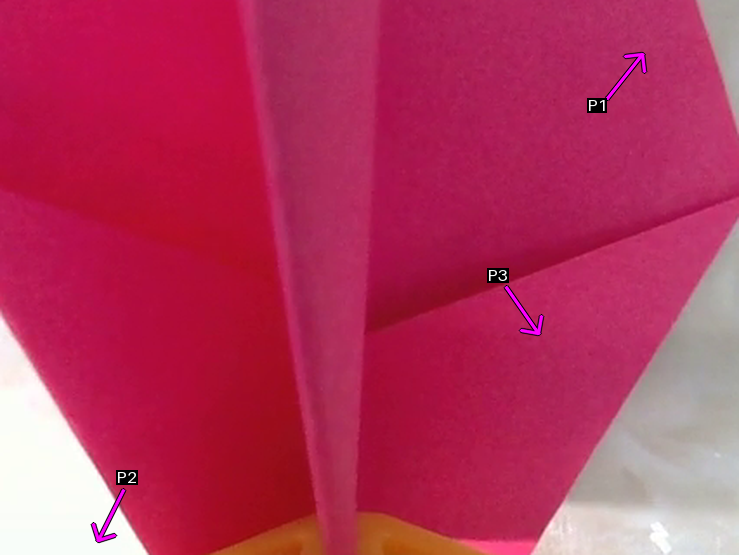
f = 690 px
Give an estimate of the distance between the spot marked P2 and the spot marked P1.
Measured point to point, the spot marked P2 and the spot marked P1 are 107 mm apart.
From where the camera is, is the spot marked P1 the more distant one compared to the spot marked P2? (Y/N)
N.
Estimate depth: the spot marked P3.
The distance between the lens and the spot marked P3 is 86 mm.
